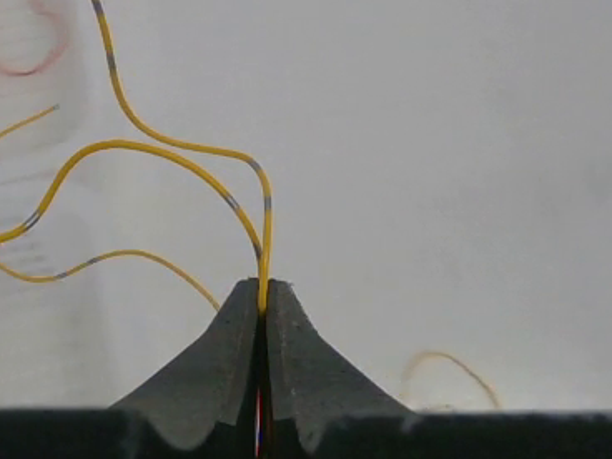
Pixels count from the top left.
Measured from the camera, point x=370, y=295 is 0.44m away.
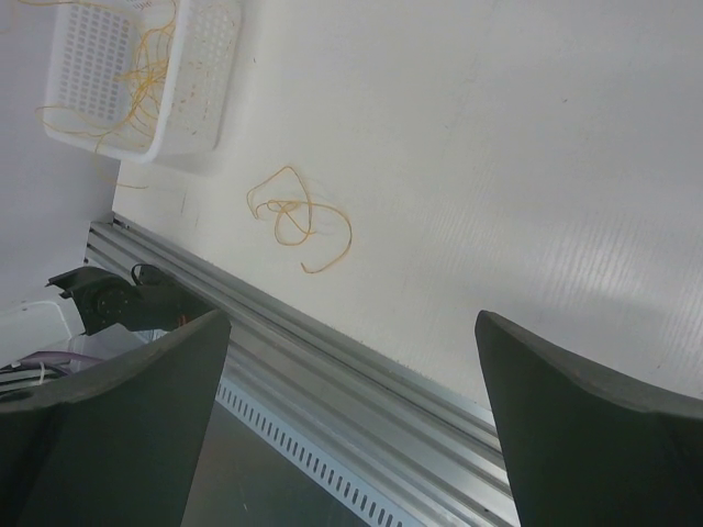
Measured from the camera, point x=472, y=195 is 0.38m away.
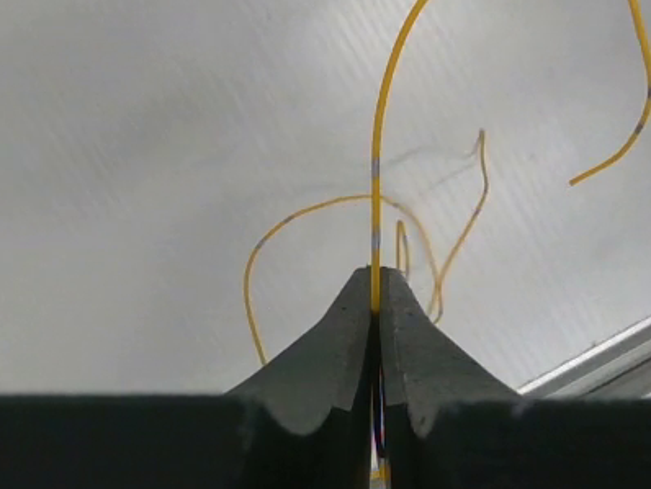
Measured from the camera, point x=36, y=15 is 0.25m away.
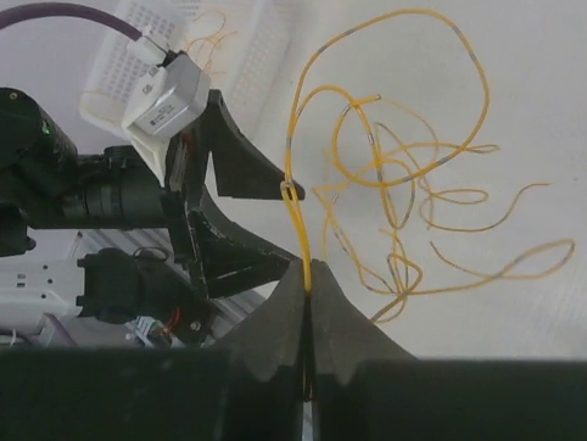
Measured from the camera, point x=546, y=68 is 0.45m away.
